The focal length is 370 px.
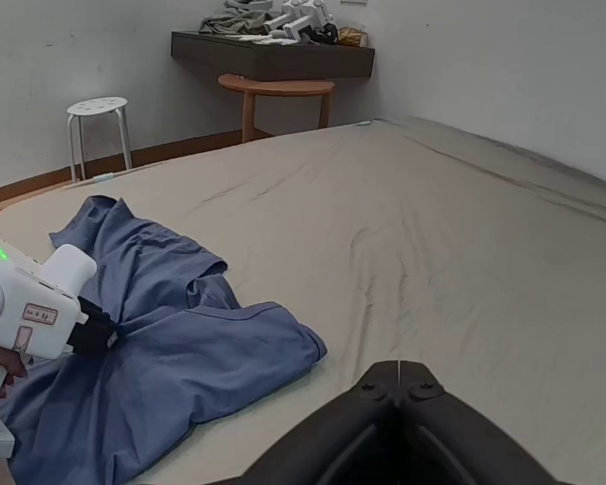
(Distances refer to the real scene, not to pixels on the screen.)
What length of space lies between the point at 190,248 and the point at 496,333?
473 mm

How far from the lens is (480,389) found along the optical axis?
381 millimetres

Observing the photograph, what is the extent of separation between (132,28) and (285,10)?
0.852m

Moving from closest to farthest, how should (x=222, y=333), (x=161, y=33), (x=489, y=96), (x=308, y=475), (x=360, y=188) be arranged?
(x=308, y=475) → (x=222, y=333) → (x=360, y=188) → (x=489, y=96) → (x=161, y=33)

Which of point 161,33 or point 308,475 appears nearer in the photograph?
point 308,475

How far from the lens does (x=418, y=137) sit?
3.891 ft

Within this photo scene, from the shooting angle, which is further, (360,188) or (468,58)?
(468,58)

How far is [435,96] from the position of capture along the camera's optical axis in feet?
4.494

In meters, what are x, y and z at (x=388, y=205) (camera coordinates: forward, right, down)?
(0.756, 0.177, -0.077)

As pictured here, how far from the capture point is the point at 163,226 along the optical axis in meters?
0.638

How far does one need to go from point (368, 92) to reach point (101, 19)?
1443 mm

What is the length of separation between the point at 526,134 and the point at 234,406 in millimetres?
1276

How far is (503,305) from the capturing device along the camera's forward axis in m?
0.503

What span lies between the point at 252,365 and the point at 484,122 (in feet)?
4.149

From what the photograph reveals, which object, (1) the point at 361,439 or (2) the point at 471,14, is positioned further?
(2) the point at 471,14

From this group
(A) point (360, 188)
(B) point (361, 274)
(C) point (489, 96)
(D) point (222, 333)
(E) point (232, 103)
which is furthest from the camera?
(E) point (232, 103)

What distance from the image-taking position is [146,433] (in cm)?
33.6

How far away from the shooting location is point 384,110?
1.596 meters

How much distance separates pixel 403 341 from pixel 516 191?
0.653m

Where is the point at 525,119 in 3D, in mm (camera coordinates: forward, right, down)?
(1106, 777, -439)

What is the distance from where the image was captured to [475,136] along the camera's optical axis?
1249mm

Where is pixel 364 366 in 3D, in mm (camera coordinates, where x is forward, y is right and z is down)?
(421, 67, 146)

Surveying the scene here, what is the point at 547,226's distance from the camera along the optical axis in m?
0.710
